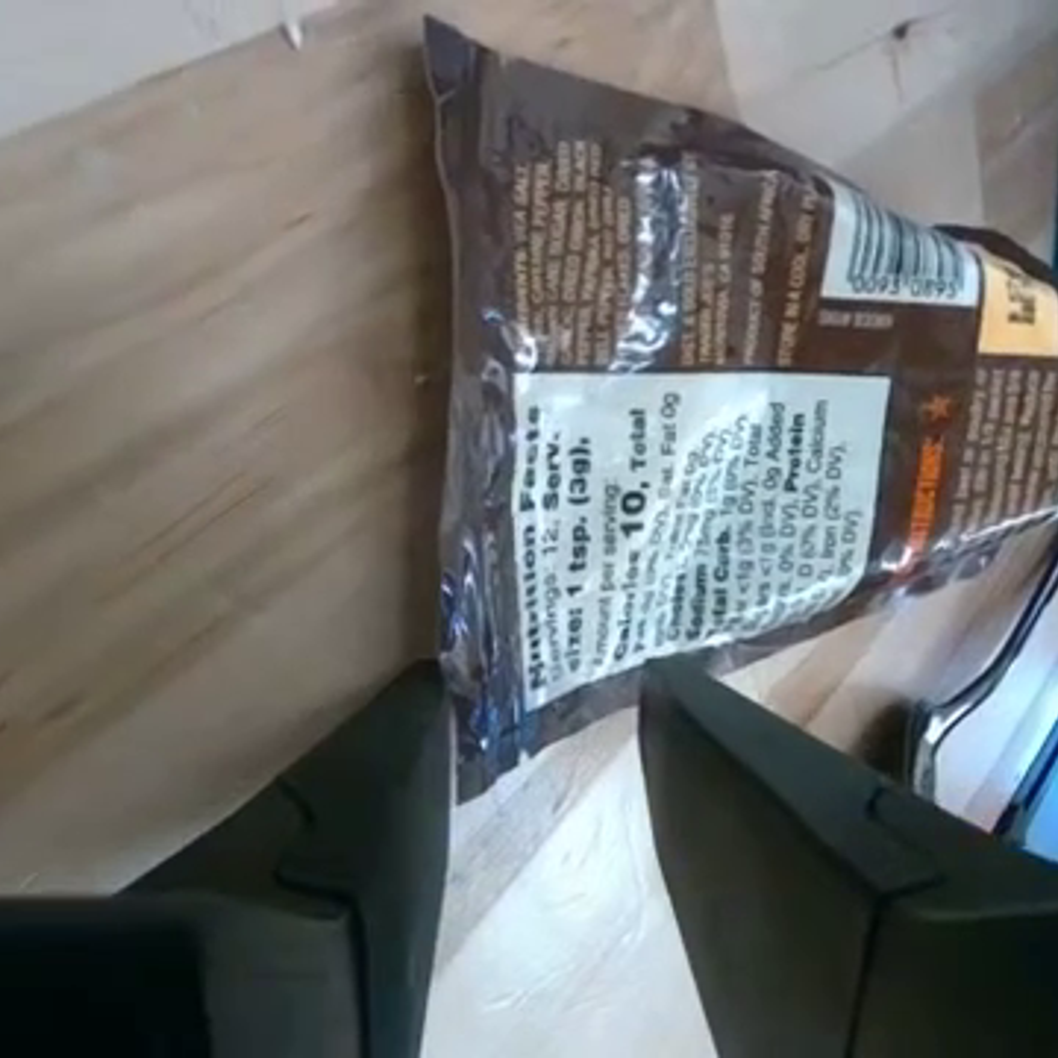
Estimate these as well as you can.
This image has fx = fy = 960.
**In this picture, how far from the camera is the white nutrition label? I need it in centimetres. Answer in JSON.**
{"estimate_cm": 12.8}

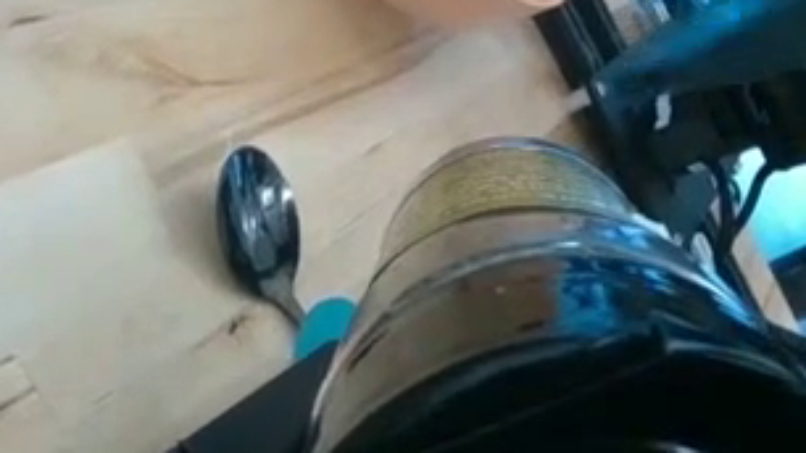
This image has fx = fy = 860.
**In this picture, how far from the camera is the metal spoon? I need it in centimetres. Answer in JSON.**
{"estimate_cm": 28.8}

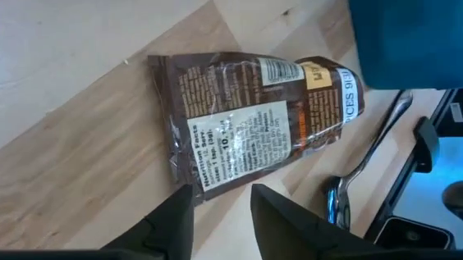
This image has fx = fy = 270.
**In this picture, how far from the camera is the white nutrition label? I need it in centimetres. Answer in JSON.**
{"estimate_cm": 15.8}

